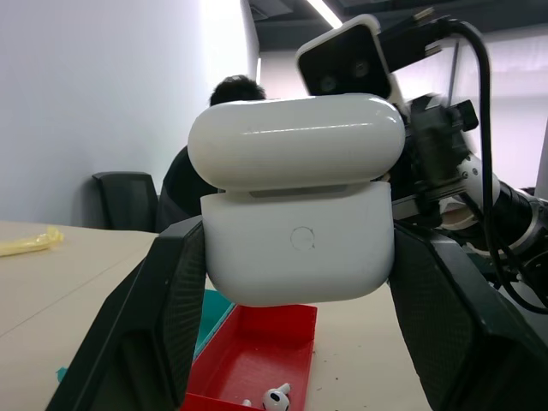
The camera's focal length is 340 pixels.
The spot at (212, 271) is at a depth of 9.0 centimeters.
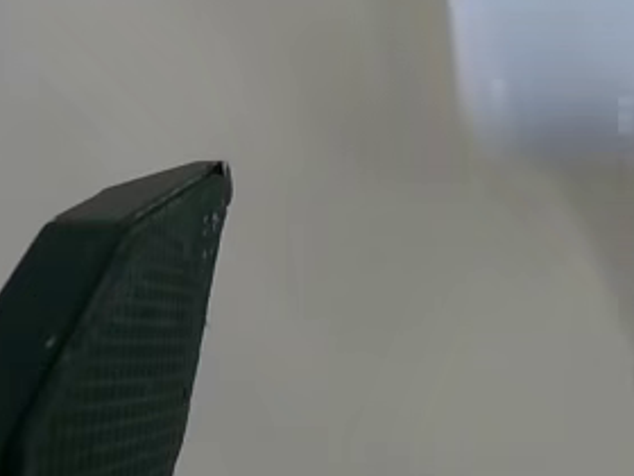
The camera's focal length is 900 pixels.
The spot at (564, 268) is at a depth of 12.0 centimeters.
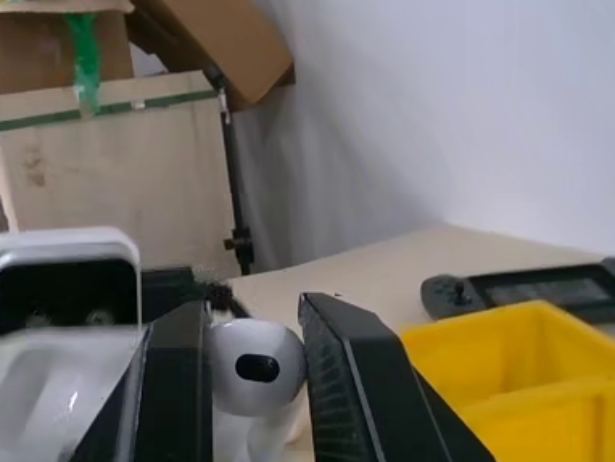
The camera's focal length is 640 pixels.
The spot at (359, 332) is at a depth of 8.1 centimeters.
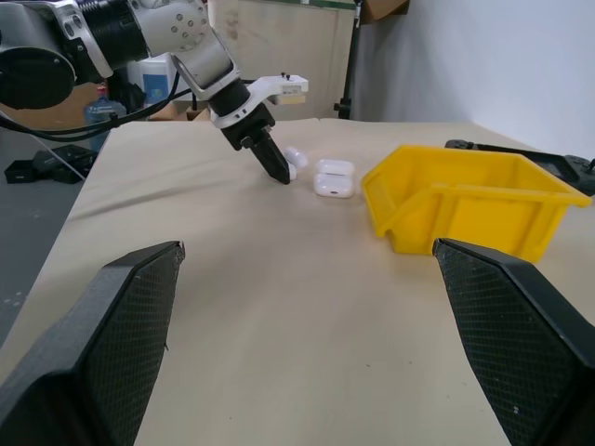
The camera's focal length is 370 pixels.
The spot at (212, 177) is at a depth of 47.7 centimeters.
